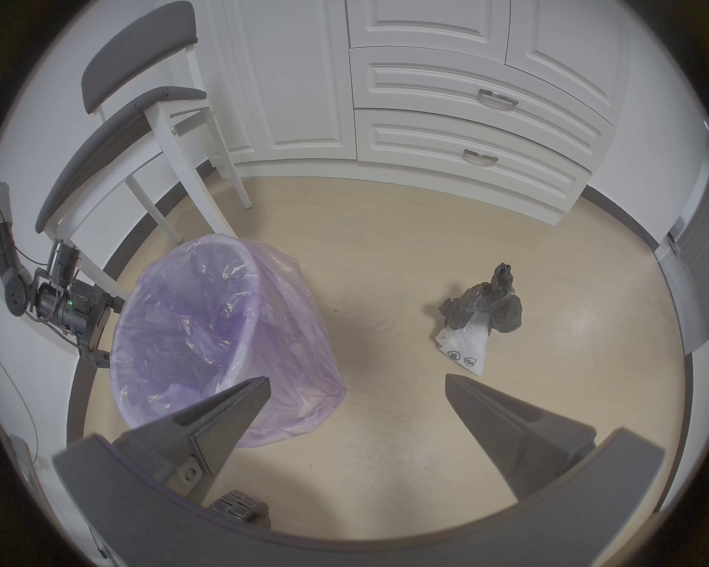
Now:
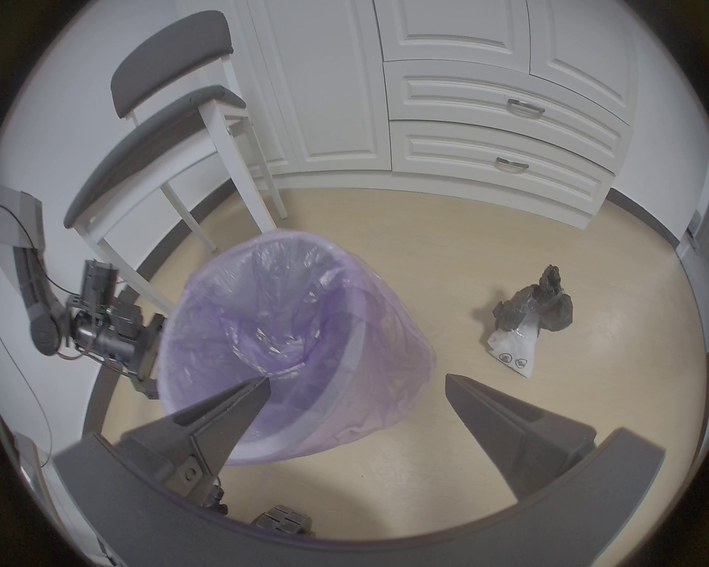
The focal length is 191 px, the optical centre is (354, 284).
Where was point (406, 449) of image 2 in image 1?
[351, 441]
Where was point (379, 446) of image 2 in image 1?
[326, 438]
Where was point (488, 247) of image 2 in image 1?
[449, 240]
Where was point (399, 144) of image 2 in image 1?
[364, 133]
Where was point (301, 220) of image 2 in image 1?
[265, 210]
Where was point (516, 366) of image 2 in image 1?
[465, 364]
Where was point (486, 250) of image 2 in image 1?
[446, 243]
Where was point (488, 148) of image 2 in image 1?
[456, 140]
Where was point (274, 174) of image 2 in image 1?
[239, 162]
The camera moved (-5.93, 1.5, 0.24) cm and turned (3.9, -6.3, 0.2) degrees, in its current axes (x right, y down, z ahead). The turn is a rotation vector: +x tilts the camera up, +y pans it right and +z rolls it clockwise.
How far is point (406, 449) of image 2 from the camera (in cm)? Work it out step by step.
In image 1: (351, 441)
Lens distortion: too large to triangulate
Depth ≈ 24.4 cm
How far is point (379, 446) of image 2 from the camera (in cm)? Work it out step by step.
In image 1: (326, 438)
Lens distortion: too large to triangulate
Depth ≈ 25.3 cm
